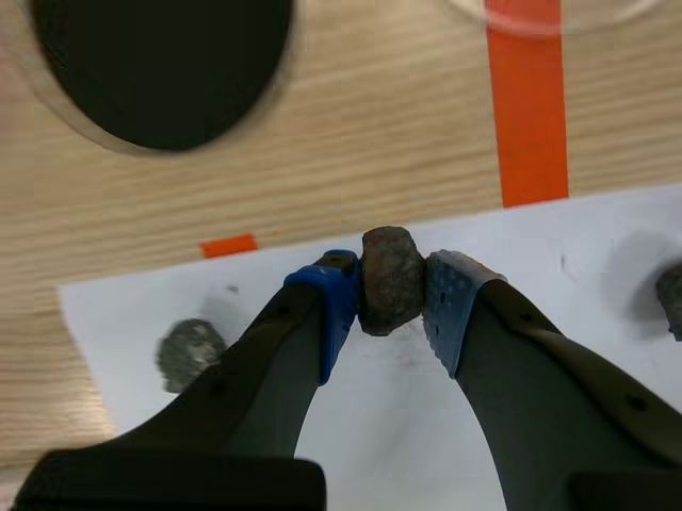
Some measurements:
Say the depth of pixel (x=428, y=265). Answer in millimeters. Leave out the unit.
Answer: 143
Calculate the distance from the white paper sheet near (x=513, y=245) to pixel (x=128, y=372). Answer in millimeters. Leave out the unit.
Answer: 156
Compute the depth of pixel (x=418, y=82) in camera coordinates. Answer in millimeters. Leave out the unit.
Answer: 130
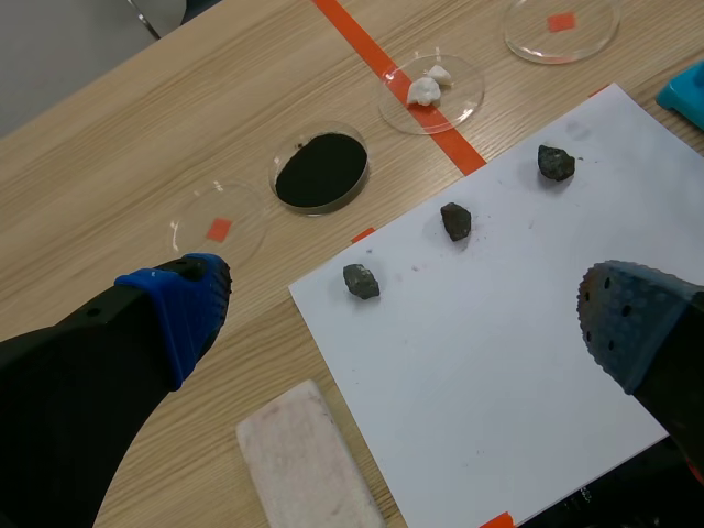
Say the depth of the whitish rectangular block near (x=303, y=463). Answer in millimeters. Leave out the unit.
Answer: 273
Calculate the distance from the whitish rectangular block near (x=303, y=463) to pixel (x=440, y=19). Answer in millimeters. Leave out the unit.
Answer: 406
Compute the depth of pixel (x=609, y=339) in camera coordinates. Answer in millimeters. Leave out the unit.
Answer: 95
